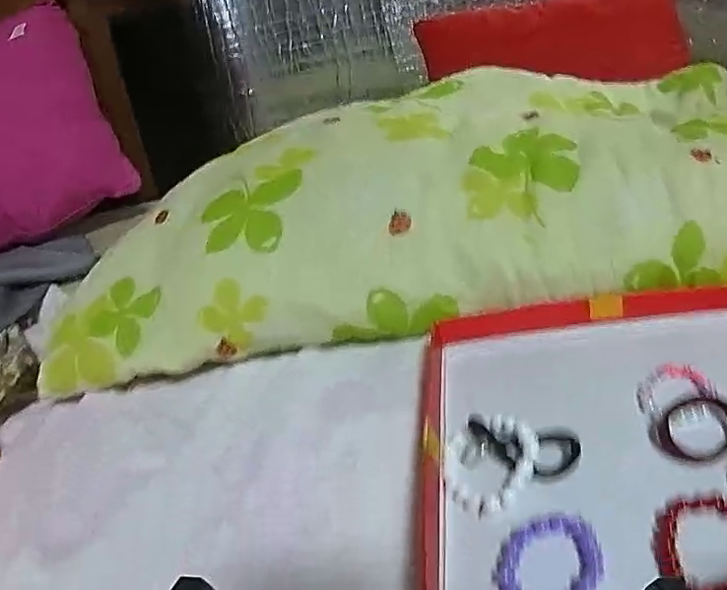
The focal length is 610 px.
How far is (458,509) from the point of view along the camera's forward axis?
30.6 cm

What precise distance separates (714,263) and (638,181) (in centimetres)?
8.8

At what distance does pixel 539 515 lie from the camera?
287 mm

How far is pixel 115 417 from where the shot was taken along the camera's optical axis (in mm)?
485

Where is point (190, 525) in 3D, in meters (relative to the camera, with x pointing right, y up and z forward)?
(-0.110, -0.138, 0.345)

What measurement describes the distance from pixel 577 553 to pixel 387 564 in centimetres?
9.8

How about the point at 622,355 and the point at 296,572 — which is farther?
the point at 622,355

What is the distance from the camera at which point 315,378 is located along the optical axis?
1.514 feet

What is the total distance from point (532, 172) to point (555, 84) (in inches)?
10.48

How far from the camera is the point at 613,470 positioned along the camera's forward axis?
30.0 cm

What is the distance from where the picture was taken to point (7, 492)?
432mm

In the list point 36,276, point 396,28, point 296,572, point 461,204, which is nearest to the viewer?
point 296,572

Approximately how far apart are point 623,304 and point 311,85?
0.773m

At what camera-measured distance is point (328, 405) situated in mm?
425

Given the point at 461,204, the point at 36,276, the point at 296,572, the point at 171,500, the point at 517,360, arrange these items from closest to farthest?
the point at 296,572 → the point at 171,500 → the point at 517,360 → the point at 461,204 → the point at 36,276

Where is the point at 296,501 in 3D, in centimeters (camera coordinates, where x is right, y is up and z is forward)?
(-4.2, -12.2, 34.4)

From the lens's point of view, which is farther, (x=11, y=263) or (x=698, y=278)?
(x=11, y=263)

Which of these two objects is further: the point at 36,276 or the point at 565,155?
the point at 36,276

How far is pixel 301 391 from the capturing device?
450 millimetres

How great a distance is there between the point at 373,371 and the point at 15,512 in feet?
1.020

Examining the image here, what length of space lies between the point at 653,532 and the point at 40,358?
1.849 ft

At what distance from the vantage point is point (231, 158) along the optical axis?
0.625m

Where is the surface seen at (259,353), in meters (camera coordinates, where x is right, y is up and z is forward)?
(-0.090, -0.048, 0.517)
